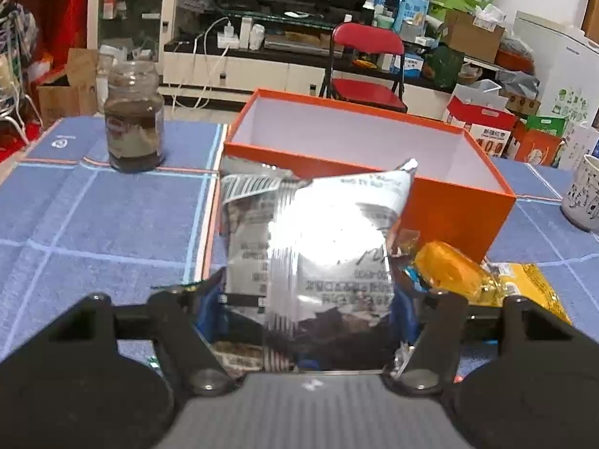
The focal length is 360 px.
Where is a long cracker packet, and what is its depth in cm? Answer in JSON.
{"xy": [308, 267], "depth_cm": 12.5}
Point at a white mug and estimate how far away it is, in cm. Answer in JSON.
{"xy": [595, 187], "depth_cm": 47.0}
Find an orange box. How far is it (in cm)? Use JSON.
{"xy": [461, 202], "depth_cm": 32.1}
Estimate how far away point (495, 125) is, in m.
1.593
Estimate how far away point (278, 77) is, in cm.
155.4
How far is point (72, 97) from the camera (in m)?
1.173
